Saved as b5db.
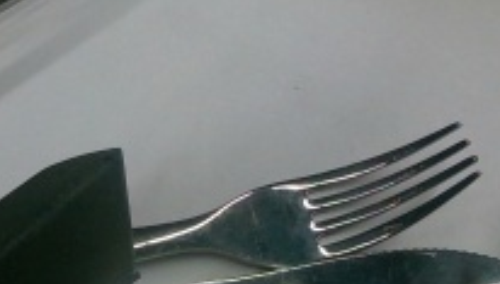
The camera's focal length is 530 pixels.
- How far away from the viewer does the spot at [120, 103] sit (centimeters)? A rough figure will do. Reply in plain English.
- The camera is 16 cm from the spot at [120, 103].
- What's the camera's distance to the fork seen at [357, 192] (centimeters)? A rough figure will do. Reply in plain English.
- Looks like 14 cm.
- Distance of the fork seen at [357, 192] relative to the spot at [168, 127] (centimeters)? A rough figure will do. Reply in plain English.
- It comes to 6 cm.
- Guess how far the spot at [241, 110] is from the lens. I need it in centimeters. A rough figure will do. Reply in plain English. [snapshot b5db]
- Maybe 16 cm.
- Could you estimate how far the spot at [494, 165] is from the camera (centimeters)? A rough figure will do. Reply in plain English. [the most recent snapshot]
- 14 cm or so.
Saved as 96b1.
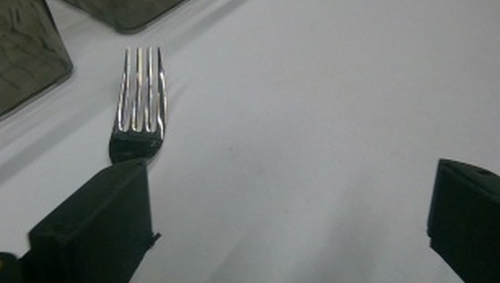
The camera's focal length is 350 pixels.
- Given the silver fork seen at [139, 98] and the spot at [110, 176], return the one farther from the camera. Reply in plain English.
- The silver fork seen at [139, 98], by depth.
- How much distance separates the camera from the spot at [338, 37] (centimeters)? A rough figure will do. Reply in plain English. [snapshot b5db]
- Around 17 cm.
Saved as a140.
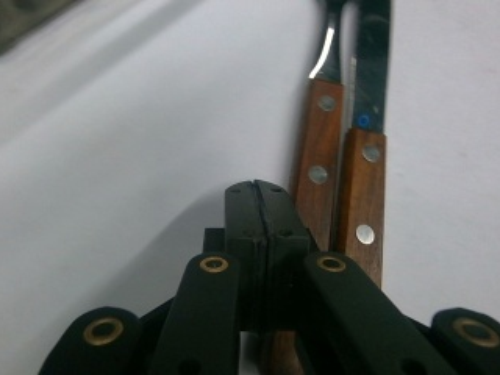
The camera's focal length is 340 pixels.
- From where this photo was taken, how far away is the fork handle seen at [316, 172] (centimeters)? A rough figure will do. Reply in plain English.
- It's about 12 cm away.
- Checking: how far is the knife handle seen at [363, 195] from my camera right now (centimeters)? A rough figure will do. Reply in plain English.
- Roughly 12 cm.
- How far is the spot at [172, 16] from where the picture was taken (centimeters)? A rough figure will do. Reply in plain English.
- 14 cm from the camera.
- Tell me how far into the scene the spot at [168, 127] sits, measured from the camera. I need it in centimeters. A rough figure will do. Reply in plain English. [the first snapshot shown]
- Somewhere near 16 cm.
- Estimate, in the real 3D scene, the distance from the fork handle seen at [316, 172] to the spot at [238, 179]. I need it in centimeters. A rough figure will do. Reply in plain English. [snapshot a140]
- Roughly 3 cm.
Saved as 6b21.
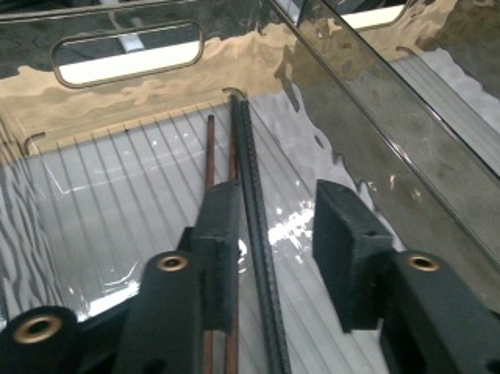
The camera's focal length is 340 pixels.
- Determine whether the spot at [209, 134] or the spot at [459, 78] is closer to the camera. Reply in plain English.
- The spot at [209, 134], it seems.
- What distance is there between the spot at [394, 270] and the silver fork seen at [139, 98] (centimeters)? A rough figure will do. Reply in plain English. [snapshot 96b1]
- Just about 14 cm.
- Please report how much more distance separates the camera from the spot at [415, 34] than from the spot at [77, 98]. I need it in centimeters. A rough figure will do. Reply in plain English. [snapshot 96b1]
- Something like 5 cm.
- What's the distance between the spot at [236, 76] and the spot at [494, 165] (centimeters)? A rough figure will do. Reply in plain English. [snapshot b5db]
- approx 8 cm
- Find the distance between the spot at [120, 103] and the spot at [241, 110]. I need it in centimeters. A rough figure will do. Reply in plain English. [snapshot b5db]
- About 4 cm, straight-line.
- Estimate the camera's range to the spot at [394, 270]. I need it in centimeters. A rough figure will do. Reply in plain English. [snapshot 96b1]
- The depth is 13 cm.
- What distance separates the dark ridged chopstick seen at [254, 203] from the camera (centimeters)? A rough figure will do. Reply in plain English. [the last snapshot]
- The camera is 20 cm from the dark ridged chopstick seen at [254, 203].
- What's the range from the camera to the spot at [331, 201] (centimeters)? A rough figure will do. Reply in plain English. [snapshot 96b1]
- I'd estimate 15 cm.
